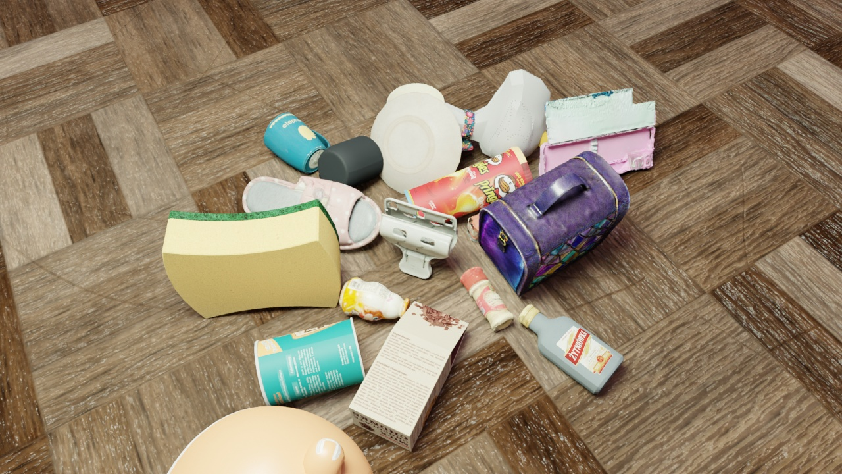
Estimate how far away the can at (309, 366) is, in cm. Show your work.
Opposite edges: (257, 376), (360, 350)
Physical size parallel to the image plane ≈ 15.7 cm
Apparent size = sqrt((360 - 257)^2 + (376 - 350)^2) = 106 px
Focal length ≈ 600 px
Depth = focal length * physical size / apparent size = 600 * 15.7 / 106 = 88.9 cm
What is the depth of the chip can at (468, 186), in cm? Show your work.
Opposite edges: (408, 202), (524, 155)
Physical size parallel to the image plane ≈ 22.1 cm
Apparent size = sqrt((524 - 408)^2 + (202 - 155)^2) = 125 px
Depth = focal length * physical size / apparent size = 600 * 22.1 / 125 = 106.1 cm
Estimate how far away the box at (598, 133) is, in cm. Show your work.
Opposite edges: (540, 139), (654, 139)
Physical size parallel to the image plane ≈ 20.7 cm
Apparent size = 654 - 540 = 114 px
Depth = focal length * physical size / apparent size = 600 * 20.7 / 114 = 108.9 cm
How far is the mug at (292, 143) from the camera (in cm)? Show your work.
Opposite edges: (265, 130), (318, 169)
Physical size parallel to the image plane ≈ 12.7 cm
Apparent size = sqrt((318 - 265)^2 + (169 - 130)^2) = 66 px
Depth = focal length * physical size / apparent size = 600 * 12.7 / 66 = 115.5 cm
